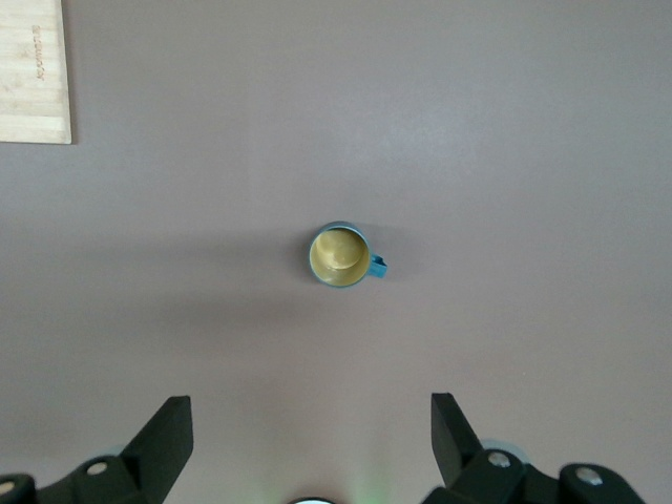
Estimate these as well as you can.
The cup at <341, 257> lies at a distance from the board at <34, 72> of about 50 cm.
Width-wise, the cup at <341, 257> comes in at 9 cm.
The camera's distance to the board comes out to 56 cm.
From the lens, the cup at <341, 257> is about 61 cm away.
